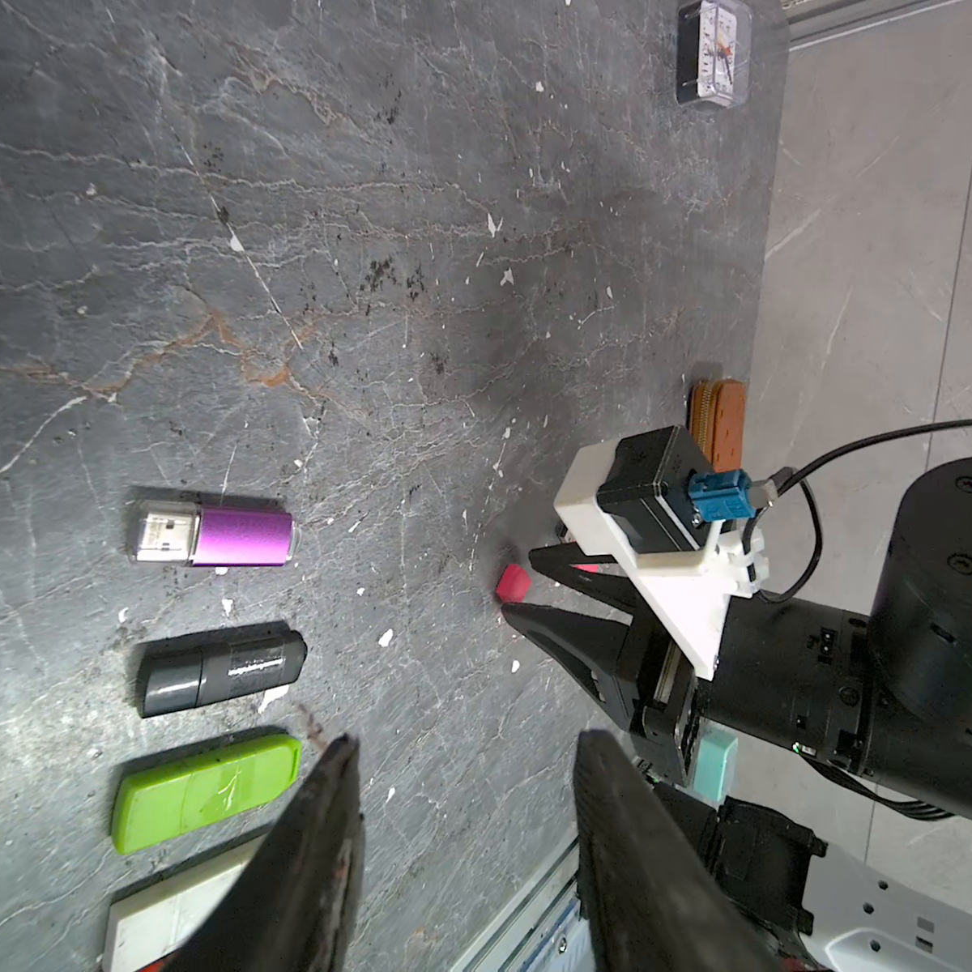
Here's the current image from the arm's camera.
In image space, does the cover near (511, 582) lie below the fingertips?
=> No.
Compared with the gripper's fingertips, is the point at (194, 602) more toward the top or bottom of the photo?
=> The point at (194, 602) is nearer the top of the photo than the gripper's fingertips.
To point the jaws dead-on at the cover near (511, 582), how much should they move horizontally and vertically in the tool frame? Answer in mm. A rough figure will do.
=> The in-plane displacement from the gripper axis to the cover near (511, 582) amounts to 22mm right and 98mm down.
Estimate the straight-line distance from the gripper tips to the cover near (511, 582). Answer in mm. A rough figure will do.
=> From the fingertips, the distance to the cover near (511, 582) comes to 200mm.
